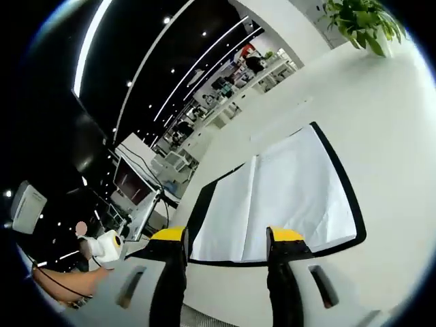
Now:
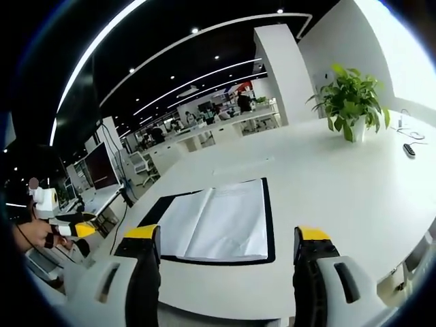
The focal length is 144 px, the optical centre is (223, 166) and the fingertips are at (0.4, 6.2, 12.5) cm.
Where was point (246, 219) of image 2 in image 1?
[313, 182]
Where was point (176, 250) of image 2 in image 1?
[231, 252]
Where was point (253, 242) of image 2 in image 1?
[334, 217]
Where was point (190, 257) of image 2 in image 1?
[250, 258]
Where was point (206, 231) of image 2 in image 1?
[264, 215]
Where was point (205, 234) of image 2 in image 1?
[263, 221]
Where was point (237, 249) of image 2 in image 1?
[314, 235]
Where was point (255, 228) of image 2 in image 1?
[331, 194]
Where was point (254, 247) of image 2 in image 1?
[337, 226]
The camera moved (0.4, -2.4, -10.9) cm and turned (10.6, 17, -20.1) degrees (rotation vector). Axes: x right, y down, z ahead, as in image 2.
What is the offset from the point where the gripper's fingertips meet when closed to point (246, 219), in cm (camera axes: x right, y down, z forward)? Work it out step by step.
In image 1: (313, 182)
Lens distortion: too large to triangulate
Depth ≈ 33.5 cm
Right of the camera ≈ 5.7 cm
Down from the camera ≈ 12.9 cm
Offset = (right, down, depth) - fingertips = (5.7, 12.9, 33.5) - (0.4, 6.2, 12.5) = (5.3, 6.7, 21.0) cm
Would the fingertips close on that exact spot? no
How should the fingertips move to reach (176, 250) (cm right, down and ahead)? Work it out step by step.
In image 1: (231, 252)
Lens distortion: too large to triangulate
Depth ≈ 30.2 cm
Right of the camera ≈ -11.7 cm
Down from the camera ≈ 20.9 cm
Offset = (right, down, depth) - fingertips = (-11.7, 20.9, 30.2) - (0.4, 6.2, 12.5) = (-12.1, 14.7, 17.7) cm
Would the fingertips close on that exact spot? no
